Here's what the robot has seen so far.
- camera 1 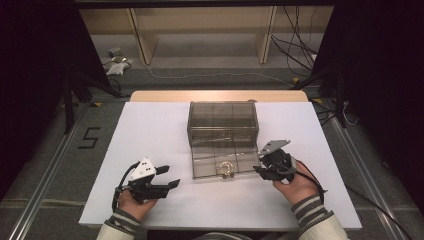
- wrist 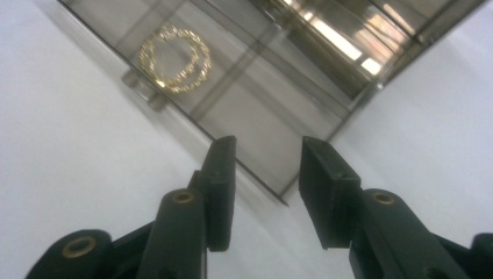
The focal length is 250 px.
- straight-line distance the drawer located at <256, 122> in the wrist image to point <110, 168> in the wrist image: 10.2 centimeters
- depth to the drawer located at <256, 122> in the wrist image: 18.5 centimeters
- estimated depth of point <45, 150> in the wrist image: 15.9 centimeters
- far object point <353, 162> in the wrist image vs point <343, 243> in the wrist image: point <353, 162> in the wrist image
